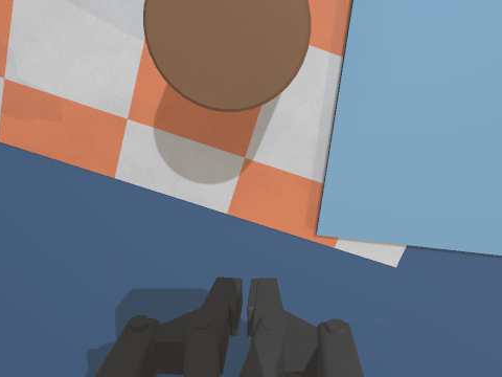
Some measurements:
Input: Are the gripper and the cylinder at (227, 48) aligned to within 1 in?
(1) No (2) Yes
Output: (1) No
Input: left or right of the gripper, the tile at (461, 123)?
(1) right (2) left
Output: (1) right
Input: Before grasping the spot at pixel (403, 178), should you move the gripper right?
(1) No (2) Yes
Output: (2) Yes
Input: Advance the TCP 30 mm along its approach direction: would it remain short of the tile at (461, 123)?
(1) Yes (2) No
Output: (1) Yes
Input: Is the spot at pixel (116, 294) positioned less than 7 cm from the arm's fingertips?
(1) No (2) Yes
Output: (1) No
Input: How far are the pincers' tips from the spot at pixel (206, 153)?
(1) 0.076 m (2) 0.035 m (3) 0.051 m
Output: (1) 0.076 m
